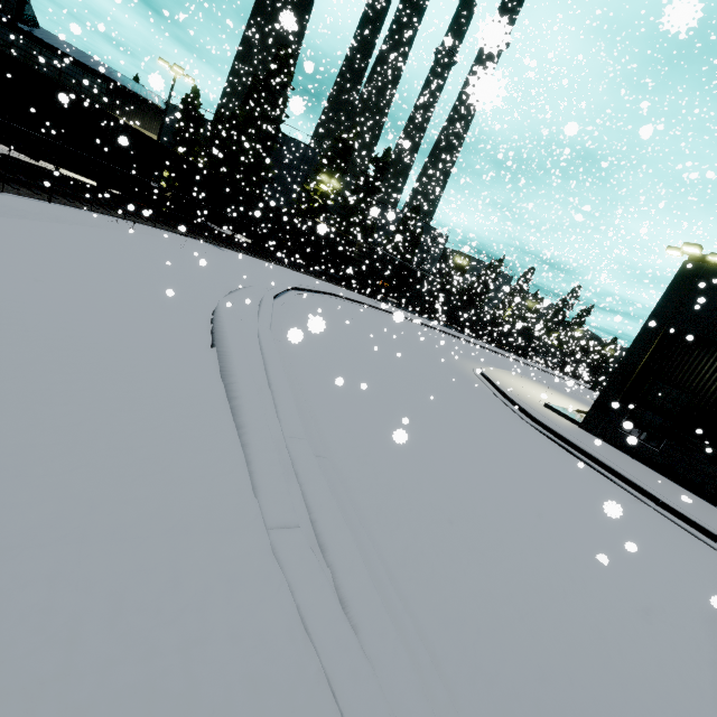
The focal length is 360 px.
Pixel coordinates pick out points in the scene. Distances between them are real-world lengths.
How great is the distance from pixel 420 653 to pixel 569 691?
1.54 m

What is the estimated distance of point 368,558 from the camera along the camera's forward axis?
11.4ft

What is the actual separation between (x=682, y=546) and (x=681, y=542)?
0.23m

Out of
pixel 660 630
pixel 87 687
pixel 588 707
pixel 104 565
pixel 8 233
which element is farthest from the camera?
pixel 8 233

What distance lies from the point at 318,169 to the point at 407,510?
4237 centimetres

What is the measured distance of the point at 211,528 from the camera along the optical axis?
2816mm

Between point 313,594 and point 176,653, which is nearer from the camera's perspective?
point 176,653

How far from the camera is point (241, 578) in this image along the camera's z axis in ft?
8.25

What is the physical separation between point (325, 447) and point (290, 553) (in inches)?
95.4

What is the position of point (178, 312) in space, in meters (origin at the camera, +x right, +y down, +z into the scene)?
(-3.68, -0.95, 7.34)

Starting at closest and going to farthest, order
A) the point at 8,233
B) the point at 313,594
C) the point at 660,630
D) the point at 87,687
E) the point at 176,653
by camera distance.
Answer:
the point at 87,687
the point at 176,653
the point at 313,594
the point at 660,630
the point at 8,233

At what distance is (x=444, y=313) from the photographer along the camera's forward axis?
1842 inches

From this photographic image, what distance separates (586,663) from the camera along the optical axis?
353cm

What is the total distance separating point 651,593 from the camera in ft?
17.7

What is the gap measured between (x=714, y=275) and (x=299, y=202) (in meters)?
39.3

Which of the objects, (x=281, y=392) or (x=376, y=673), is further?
(x=281, y=392)

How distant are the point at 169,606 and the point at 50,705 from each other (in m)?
0.62

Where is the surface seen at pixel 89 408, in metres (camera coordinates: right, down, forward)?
(-2.62, 0.49, 3.49)

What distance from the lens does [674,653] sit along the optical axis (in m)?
4.27

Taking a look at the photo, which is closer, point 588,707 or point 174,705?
point 174,705

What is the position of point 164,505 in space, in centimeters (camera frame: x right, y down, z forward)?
(-153, 116, 281)

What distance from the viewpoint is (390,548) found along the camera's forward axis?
3.86 metres

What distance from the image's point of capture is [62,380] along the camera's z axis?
3709mm
